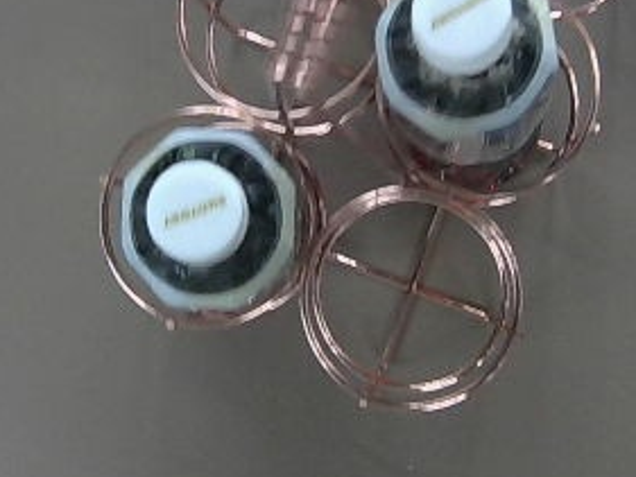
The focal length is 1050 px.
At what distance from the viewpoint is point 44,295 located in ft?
1.832

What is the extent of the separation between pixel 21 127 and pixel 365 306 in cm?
20.7

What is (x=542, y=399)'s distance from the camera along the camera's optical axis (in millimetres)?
528

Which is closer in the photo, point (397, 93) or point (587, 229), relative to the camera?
point (397, 93)

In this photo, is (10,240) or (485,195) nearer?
(485,195)

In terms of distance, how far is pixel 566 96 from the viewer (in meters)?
0.530

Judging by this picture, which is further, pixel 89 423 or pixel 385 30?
pixel 89 423

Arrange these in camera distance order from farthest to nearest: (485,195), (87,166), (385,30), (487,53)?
1. (87,166)
2. (485,195)
3. (385,30)
4. (487,53)

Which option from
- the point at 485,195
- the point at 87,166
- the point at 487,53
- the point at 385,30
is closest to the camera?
the point at 487,53

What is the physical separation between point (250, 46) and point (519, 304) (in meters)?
0.192

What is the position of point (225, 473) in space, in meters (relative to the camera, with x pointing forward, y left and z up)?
(0.545, 0.047, -0.120)

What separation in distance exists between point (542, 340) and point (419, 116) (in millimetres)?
161

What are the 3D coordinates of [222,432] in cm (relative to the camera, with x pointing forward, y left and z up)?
(54.6, 4.9, -9.9)

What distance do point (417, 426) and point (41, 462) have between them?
0.196 m

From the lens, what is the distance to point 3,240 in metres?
0.562

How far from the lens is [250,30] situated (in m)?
0.550

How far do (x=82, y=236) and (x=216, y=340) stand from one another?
90 mm

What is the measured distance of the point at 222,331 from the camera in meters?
0.547

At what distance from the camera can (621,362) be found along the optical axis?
524 millimetres

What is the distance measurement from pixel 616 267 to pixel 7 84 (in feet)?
1.092

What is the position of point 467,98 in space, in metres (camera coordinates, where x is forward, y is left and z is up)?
(0.410, -0.059, 0.055)

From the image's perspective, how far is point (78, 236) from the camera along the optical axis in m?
0.557

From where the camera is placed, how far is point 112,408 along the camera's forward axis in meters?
0.552
